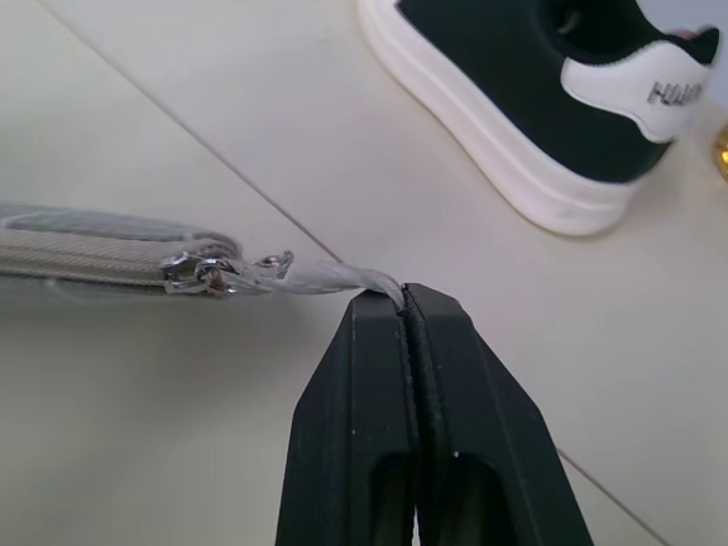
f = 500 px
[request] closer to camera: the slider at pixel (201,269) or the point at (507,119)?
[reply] The slider at pixel (201,269)
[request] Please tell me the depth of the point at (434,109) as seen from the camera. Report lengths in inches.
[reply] About 12.1 inches
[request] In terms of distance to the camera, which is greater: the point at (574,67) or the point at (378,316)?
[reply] The point at (574,67)
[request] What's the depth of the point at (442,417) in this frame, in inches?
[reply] About 2.4 inches
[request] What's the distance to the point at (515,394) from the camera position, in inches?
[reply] About 2.6 inches
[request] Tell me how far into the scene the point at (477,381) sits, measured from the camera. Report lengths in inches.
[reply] About 2.6 inches
